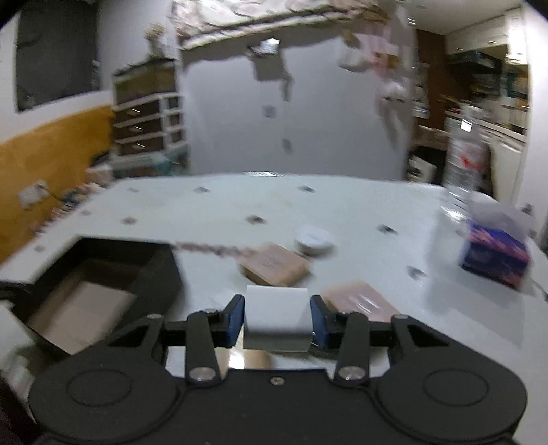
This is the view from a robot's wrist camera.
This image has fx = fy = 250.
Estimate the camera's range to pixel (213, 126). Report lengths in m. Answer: 1.168 metres.
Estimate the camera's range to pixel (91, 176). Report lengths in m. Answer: 1.078 metres.
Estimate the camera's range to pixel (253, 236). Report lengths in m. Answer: 0.404 metres.
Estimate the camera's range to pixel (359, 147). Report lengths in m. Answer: 1.079 metres.
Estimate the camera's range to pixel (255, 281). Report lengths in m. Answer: 0.306 metres.
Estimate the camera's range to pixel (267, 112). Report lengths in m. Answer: 1.086 metres.
